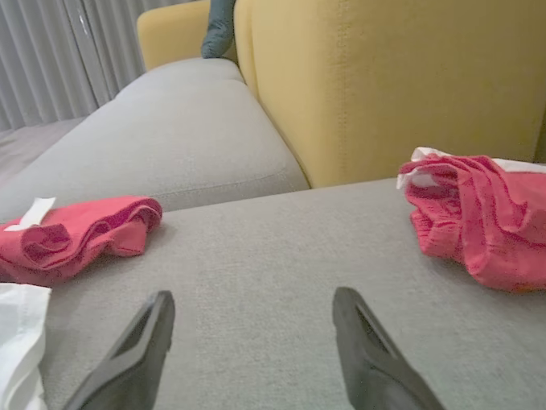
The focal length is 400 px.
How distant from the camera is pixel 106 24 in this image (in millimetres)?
3421

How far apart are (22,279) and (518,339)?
1.058 feet

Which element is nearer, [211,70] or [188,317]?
[188,317]

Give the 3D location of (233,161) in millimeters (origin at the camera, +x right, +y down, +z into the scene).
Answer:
(-64, -69, 658)

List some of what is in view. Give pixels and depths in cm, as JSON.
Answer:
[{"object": "yellow backrest", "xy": [400, 53], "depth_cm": 51.6}]

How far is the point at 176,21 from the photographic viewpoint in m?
2.622

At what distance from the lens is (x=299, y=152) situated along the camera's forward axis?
0.723m

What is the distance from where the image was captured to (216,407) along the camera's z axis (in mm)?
181

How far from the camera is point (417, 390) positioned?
0.236 feet

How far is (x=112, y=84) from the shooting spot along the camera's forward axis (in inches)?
141.14

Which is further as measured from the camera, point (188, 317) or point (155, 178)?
point (155, 178)

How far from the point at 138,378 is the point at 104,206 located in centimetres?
29.8

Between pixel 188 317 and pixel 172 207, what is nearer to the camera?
pixel 188 317

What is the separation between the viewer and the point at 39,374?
199mm

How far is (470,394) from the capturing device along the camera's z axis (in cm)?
17.9

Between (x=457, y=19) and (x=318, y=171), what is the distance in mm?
252

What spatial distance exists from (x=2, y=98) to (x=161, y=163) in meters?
3.678

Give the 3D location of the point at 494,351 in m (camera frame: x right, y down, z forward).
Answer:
(0.114, 0.075, 0.200)
